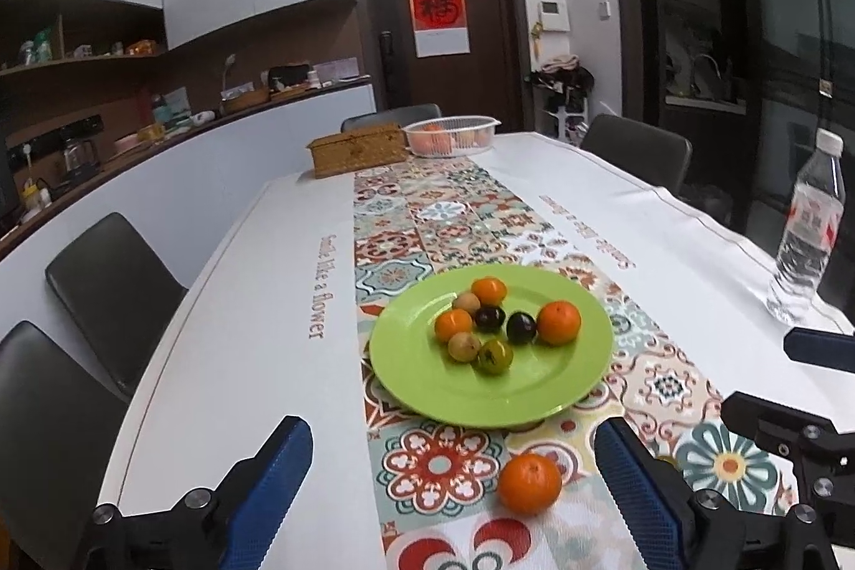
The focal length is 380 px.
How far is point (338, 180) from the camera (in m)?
0.905
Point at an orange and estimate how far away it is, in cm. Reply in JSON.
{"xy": [528, 486], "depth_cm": 20.6}
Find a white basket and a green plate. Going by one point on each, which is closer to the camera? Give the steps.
White basket: at (438, 137), depth ≈ 90.9 cm
Green plate: at (545, 380), depth ≈ 30.1 cm
Compare the depths: 30.1 < 90.9
Answer: green plate
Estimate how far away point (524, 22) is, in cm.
178.1
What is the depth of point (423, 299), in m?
0.396
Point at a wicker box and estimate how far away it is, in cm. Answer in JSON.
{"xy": [359, 149], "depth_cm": 92.4}
